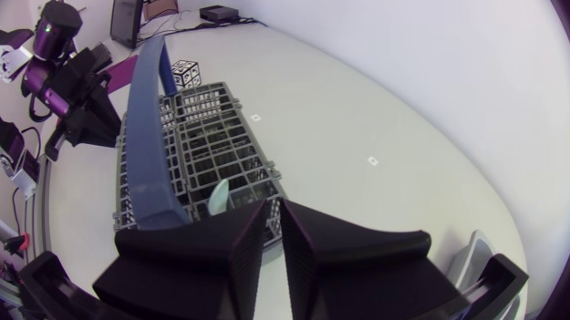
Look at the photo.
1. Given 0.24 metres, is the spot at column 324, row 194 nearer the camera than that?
No
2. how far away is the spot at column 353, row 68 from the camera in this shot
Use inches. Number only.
22.9
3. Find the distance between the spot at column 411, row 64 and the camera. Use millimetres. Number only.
431
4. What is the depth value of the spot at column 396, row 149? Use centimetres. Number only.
37.7
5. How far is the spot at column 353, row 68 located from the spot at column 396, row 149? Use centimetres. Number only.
33.4
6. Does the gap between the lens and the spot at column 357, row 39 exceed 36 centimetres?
Yes
